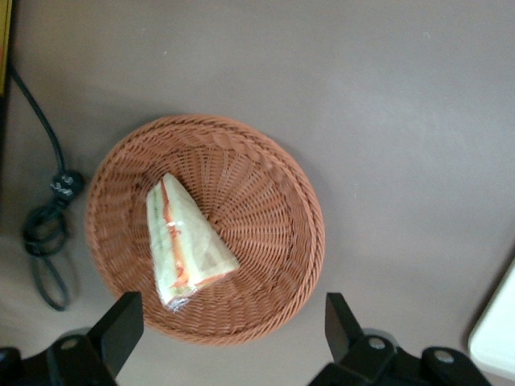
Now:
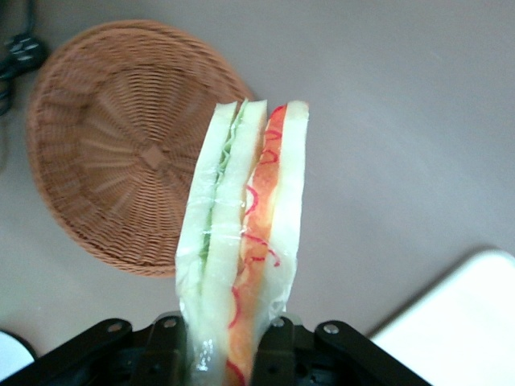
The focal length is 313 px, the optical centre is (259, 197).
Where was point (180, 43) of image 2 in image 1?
[196, 125]
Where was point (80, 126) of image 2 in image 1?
[131, 229]
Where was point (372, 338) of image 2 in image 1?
[482, 319]
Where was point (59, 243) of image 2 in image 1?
[148, 340]
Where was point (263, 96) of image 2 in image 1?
[282, 137]
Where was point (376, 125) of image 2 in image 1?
[397, 119]
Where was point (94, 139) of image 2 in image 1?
[147, 236]
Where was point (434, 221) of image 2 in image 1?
[492, 183]
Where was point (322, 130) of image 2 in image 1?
[348, 145]
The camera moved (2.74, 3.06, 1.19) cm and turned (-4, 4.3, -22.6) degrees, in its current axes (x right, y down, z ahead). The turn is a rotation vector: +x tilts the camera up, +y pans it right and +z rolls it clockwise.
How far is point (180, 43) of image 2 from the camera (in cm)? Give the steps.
Same point in image 1: (196, 125)
Lens distortion: small
Corrected for the turn = (196, 125) rotated by (4, -4.3, 22.6) degrees = (208, 77)
Shift in y = 77 - 43 = 34 px
Pixels from centre = 77 - 197 = -120 px
Depth = (focal length · move down - pixels from centre · move ahead) / shift = (313 · 3.06 - (-120) · 1.19) / 34 = (957.78 - (-142.8)) / 34 = 1100.58 / 34 = 32.4 cm
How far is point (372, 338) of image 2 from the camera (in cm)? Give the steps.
Same point in image 1: (482, 319)
Lens distortion: small
Corrected for the turn = (482, 319) rotated by (4, -4.3, 22.6) degrees = (389, 356)
Shift in y = 356 - 338 = 18 px
Pixels from centre = 356 - 197 = 159 px
Depth = (focal length · move down - pixels from centre · move ahead) / shift = (313 · 3.06 - 159 · 1.19) / 18 = (957.78 - 189.21) / 18 = 768.57 / 18 = 42.7 cm
